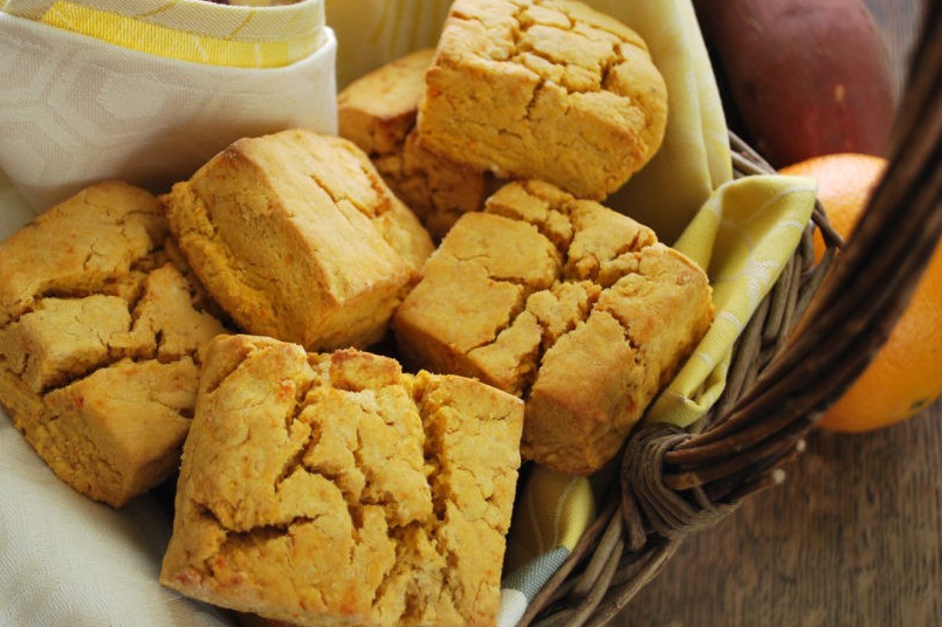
Q: Say the depth of the sweet potato biscuit @ (343, 494). Report lengths in cm. Format: JSON
A: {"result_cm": 26.1}
